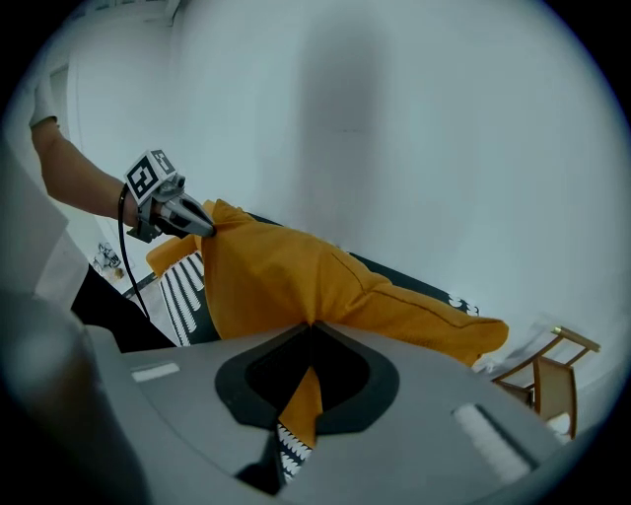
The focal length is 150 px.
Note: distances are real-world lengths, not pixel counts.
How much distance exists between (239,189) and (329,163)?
59.6 cm

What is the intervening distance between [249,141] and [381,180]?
587 mm

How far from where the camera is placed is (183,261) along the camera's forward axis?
0.865 meters

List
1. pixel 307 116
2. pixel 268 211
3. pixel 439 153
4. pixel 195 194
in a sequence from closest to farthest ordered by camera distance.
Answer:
pixel 439 153 < pixel 307 116 < pixel 268 211 < pixel 195 194

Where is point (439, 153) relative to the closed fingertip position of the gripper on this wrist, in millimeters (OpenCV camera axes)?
(293, -275, 141)

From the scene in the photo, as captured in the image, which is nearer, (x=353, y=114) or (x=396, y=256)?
(x=353, y=114)

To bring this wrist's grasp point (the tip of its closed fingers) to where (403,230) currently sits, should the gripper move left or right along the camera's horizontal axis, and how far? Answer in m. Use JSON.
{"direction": "right", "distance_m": 0.267}

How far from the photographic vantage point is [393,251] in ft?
1.462

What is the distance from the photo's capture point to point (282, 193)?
0.608 meters

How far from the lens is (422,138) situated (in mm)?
253

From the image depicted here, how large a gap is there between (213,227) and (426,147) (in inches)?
19.33

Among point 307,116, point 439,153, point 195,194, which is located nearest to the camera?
point 439,153

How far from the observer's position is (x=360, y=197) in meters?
0.432

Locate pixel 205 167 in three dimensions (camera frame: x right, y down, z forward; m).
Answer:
(-0.816, -0.618, 0.881)

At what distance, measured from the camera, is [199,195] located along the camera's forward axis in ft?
3.761

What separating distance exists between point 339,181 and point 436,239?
0.332 metres

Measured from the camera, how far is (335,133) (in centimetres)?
36.5

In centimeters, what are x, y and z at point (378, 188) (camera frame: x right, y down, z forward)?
(17.8, -17.3, 38.6)

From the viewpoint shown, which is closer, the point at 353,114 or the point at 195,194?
the point at 353,114

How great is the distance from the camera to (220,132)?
24.42 inches

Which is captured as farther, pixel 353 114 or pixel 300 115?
pixel 300 115

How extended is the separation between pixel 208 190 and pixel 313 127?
103.9 centimetres

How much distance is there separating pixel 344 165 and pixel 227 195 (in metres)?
0.816

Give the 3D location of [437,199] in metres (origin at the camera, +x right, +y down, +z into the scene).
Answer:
(0.307, -0.126, 0.302)

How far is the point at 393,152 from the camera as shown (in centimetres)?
31.1

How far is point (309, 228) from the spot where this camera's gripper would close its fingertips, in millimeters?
534

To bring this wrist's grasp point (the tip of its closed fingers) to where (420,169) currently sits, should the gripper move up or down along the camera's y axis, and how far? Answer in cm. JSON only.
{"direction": "up", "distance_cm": 25.0}
